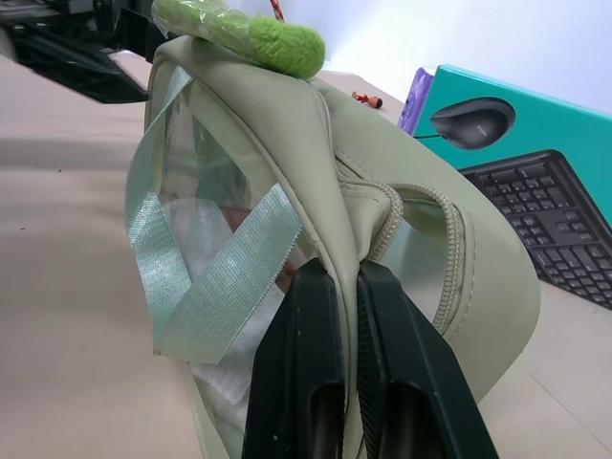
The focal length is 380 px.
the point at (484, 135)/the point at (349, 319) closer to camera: the point at (349, 319)
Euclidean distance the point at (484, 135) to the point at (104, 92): 12 in
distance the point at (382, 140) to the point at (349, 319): 3 in
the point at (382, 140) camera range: 5 in
